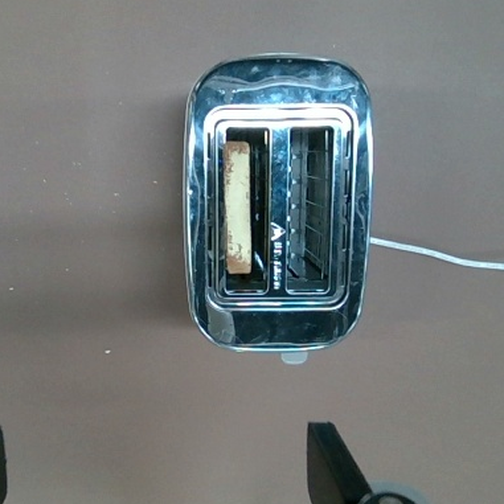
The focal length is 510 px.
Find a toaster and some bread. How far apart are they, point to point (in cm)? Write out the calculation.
Toaster: pixel (279, 238), depth ≈ 43.0 cm
Bread: pixel (233, 218), depth ≈ 42.7 cm
Gap in the image plane ≈ 4.2 cm
Depth gap = 43.0 - 42.7 = 0.3 cm
Total distance = sqrt(gap in the image plane^2 + depth gap^2) = sqrt(4.2^2 + 0.3^2) = 4.2 cm
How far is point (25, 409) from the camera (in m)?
0.651
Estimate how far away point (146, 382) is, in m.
0.643
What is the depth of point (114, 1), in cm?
56.8
